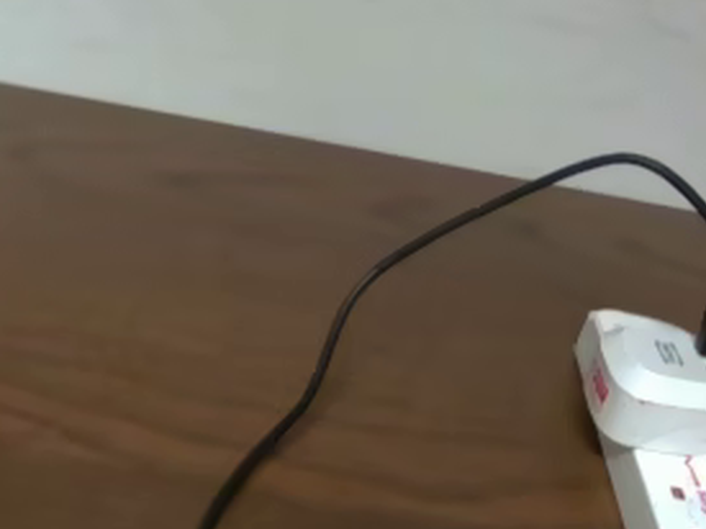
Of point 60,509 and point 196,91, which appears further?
point 196,91

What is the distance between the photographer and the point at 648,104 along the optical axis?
0.589m

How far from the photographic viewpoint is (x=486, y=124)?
0.605 meters

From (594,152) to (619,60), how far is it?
0.068 m

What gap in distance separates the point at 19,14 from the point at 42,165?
0.143 m

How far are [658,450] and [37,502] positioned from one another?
23.4 cm

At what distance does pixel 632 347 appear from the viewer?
0.340 meters

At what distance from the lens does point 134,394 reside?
349 mm

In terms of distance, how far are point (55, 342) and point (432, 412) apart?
0.562 ft

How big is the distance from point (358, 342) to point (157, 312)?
3.87 inches

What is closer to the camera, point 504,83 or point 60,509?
point 60,509

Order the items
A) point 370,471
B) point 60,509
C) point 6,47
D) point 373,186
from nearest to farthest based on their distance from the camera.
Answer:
point 60,509, point 370,471, point 373,186, point 6,47

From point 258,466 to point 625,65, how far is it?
39.7 cm

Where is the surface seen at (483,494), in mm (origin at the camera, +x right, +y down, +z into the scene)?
(51, 91, 332)

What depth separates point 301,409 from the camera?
0.356 meters

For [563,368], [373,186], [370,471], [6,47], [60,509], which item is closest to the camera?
[60,509]

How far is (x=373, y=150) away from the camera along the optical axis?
2.024 ft

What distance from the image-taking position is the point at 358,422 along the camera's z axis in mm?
358

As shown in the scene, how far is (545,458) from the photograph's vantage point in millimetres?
356

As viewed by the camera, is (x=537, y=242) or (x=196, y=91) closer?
(x=537, y=242)

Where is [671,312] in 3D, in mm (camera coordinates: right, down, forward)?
(177, 26, 476)

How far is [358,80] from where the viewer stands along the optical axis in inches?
23.34

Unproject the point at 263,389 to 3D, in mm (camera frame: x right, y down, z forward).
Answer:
(-40, 55, 366)
